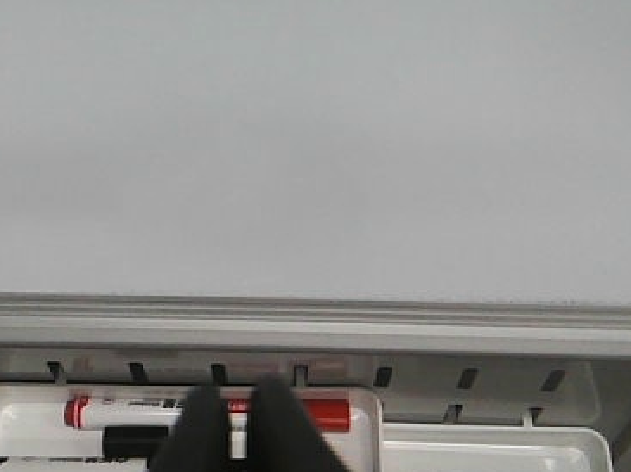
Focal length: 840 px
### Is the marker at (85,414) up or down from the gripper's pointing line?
To aim directly at the marker at (85,414), the end effector must shift, in its own frame, down.

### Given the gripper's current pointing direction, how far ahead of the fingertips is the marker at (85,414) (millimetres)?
The remaining forward travel before the fingers are even with the marker at (85,414) is 268 millimetres.

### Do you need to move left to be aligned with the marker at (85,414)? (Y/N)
Y

